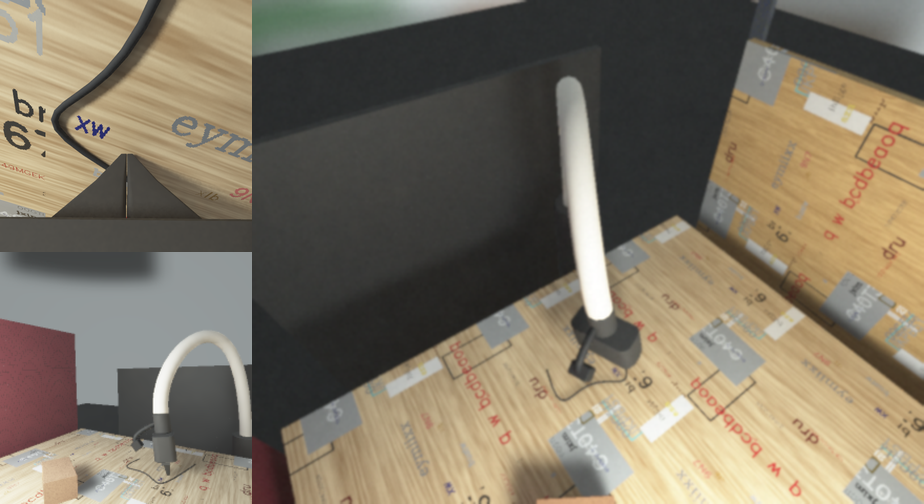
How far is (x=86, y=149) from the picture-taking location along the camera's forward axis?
9.6 centimetres

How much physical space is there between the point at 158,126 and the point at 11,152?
106 millimetres

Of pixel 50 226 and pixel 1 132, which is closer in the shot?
pixel 50 226

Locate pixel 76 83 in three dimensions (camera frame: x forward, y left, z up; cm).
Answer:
(6.9, 2.2, 1.9)

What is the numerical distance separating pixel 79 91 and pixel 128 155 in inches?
1.73

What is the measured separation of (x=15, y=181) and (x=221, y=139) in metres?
0.166

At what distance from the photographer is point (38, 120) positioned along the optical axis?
3.39 inches

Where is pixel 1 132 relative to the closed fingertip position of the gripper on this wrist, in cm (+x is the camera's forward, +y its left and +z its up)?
(0.6, 8.1, 1.5)

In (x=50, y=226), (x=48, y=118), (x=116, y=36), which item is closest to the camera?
(x=50, y=226)

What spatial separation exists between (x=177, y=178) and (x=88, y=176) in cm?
6.4

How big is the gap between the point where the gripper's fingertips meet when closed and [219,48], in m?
0.069

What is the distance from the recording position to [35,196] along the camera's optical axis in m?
0.151

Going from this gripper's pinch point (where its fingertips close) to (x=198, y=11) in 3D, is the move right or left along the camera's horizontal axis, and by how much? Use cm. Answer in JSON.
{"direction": "right", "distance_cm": 2.2}

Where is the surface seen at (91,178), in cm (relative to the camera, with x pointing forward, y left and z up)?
(11.5, 2.6, -3.9)

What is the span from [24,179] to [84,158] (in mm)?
72

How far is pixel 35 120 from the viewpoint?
3.42 inches

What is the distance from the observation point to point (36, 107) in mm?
81

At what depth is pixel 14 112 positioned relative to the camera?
0.085 metres

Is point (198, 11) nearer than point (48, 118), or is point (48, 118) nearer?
point (198, 11)

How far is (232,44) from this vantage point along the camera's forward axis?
0.051m

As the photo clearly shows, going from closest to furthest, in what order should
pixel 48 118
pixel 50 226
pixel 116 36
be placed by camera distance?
pixel 50 226
pixel 116 36
pixel 48 118

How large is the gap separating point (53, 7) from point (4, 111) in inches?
2.52

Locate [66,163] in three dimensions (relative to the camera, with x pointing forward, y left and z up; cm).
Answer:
(10.8, 4.2, -2.7)

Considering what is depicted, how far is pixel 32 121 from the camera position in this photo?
88mm

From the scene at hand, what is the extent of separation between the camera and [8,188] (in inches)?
5.88

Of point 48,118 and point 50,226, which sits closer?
point 50,226
